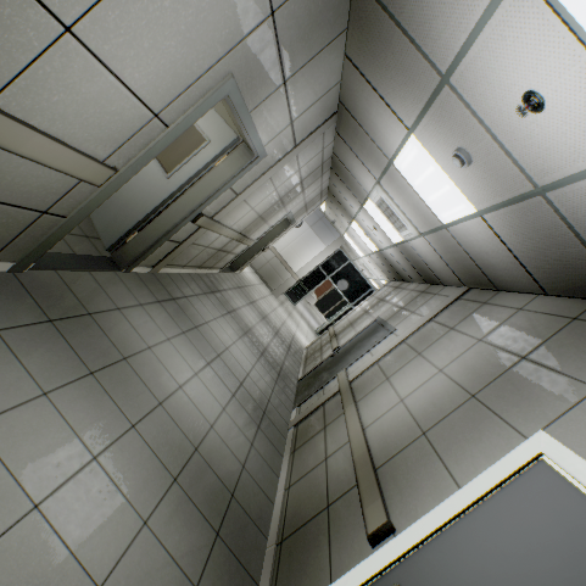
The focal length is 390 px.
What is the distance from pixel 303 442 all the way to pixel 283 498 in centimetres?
102

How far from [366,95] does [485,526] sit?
3708 mm

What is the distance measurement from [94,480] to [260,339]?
5764 millimetres

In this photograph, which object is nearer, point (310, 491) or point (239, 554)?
point (239, 554)

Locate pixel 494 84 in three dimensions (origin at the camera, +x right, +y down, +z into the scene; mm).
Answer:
(1196, -1242, 2293)

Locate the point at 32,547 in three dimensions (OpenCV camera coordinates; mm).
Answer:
(-1174, 1143, 1782)

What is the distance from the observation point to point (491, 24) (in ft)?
6.56

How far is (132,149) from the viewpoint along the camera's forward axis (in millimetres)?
2670

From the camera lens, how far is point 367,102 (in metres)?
4.00

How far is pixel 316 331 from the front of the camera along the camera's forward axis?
17.8m

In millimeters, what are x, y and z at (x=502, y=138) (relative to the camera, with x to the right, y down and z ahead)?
(1395, -1034, 2580)

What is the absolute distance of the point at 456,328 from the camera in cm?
461

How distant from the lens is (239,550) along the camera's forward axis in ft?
9.85

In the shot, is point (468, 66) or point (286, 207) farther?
point (286, 207)

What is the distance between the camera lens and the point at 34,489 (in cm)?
197

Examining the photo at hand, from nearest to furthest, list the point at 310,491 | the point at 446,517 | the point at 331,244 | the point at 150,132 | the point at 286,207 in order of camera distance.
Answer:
the point at 446,517, the point at 150,132, the point at 310,491, the point at 286,207, the point at 331,244

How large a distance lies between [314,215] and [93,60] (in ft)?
41.5

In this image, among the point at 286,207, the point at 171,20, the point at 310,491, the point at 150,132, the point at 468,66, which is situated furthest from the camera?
the point at 286,207

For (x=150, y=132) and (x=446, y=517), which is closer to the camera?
(x=446, y=517)

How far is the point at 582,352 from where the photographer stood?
2.63 metres

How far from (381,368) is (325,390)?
1.32 metres

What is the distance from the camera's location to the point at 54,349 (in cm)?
274

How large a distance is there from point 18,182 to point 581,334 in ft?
12.4
